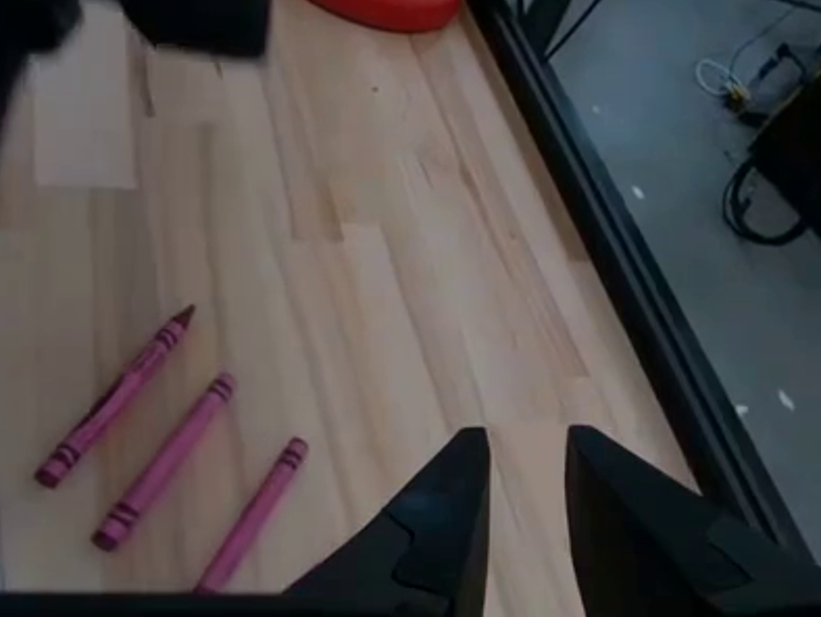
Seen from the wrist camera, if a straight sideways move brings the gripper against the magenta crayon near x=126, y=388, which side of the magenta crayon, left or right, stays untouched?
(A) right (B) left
(B) left

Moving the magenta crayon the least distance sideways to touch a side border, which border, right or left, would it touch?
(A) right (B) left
(B) left

